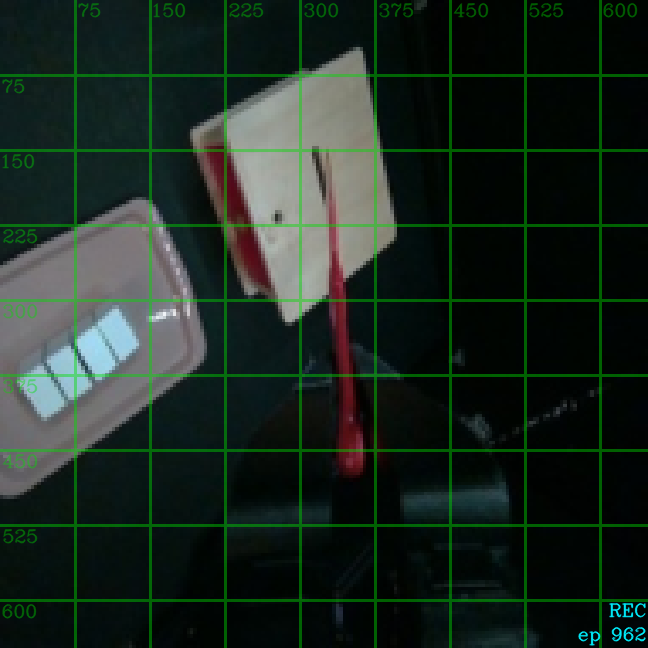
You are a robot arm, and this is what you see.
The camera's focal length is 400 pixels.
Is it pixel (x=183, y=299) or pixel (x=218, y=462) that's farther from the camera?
pixel (x=218, y=462)
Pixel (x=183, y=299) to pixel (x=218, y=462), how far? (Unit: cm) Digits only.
16.1
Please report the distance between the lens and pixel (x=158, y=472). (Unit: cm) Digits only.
44.8
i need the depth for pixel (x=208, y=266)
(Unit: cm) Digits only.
44.0
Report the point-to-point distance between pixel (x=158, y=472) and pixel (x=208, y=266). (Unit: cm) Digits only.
18.3
